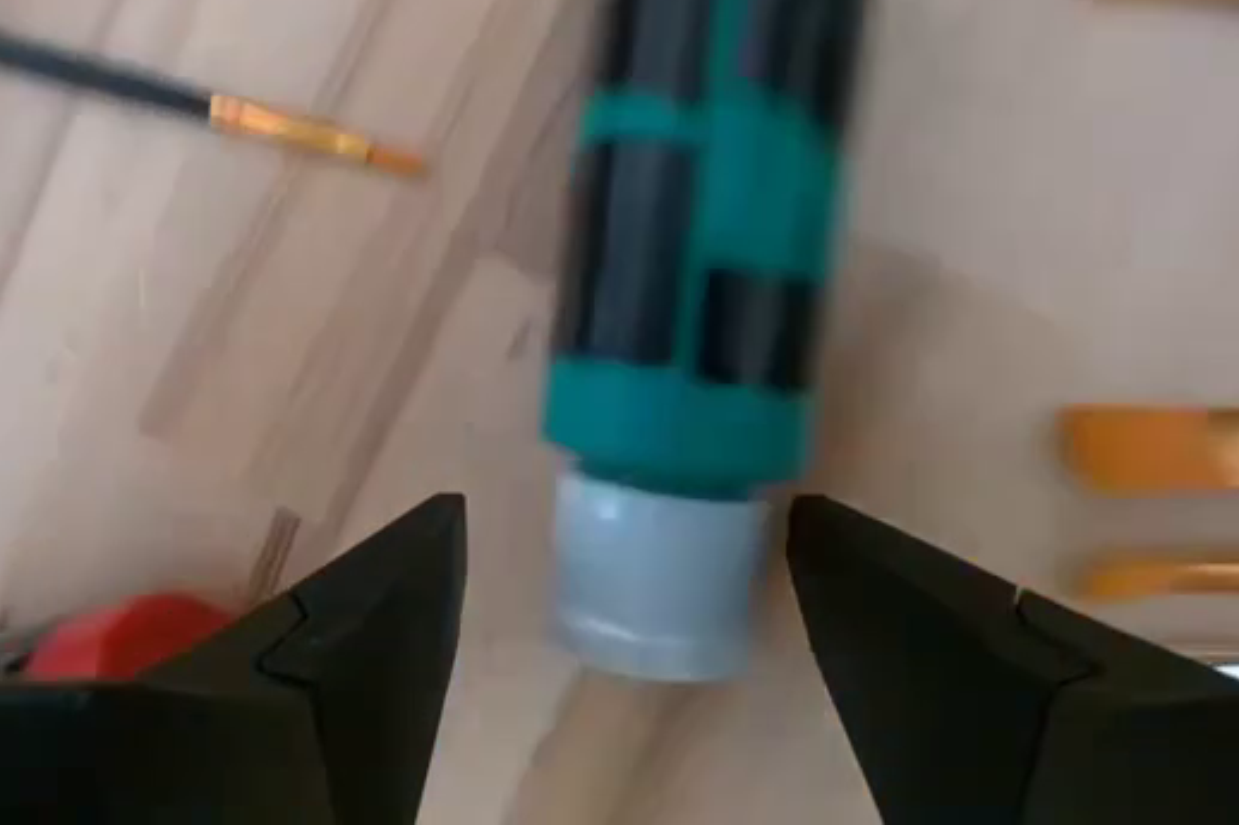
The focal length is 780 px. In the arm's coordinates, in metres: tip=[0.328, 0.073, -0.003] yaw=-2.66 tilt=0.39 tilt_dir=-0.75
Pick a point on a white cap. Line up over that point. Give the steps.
White cap: pixel (660, 552)
Going straight down, the gripper lands at: (634, 535)
Offset right in the picture: about 0.004 m
Offset up in the picture: about 0.001 m
Picture right, in the arm's axes = (cos(yaw), sin(yaw)) = (cos(-2.66), sin(-2.66)) = (-0.886, -0.463)
Picture up, in the arm's axes = (-sin(yaw), cos(yaw)) = (0.463, -0.886)
Move = offset right * picture right + offset up * picture up = 0.004 * (-0.886, -0.463) + 0.001 * (0.463, -0.886) = (-0.003, -0.003) m
Goal = tip + move = (0.328, 0.073) + (-0.003, -0.003) = (0.325, 0.070) m
Distance to move = sqrt((-0.003)^2 + (-0.003)^2) = 0.004 m
Lined up before the move (within 0.02 m)? 0.004 < 0.02, so yes
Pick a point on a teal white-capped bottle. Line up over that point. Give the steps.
Teal white-capped bottle: pixel (681, 396)
Going straight down, the gripper lands at: (634, 535)
Offset right in the picture: about 0.007 m
Offset up in the picture: about 0.019 m
Picture right, in the arm's axes = (cos(yaw), sin(yaw)) = (cos(-2.66), sin(-2.66)) = (-0.886, -0.463)
Picture up, in the arm's axes = (-sin(yaw), cos(yaw)) = (0.463, -0.886)
Move = offset right * picture right + offset up * picture up = 0.007 * (-0.886, -0.463) + 0.019 * (0.463, -0.886) = (0.003, -0.020) m
Goal = tip + move = (0.328, 0.073) + (0.003, -0.020) = (0.331, 0.053) m
Distance to move = sqrt(0.003^2 + (-0.020)^2) = 0.02022 m
Lined up before the move (within 0.02 m)? 0.02022 >= 0.02, so no
